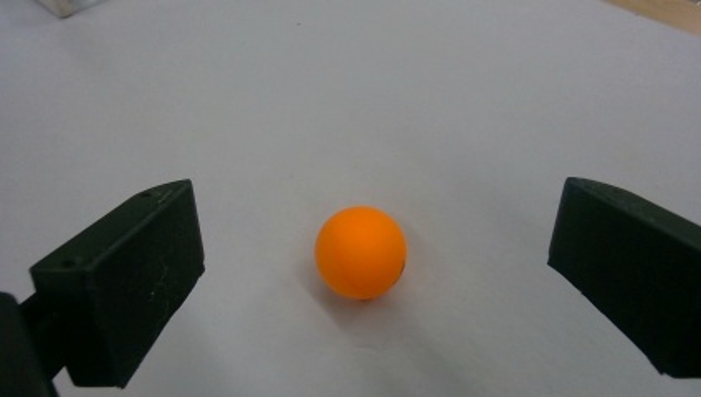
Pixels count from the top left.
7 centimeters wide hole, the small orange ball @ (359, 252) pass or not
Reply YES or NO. YES.
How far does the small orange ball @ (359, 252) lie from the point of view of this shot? Maybe 14.4 centimeters.
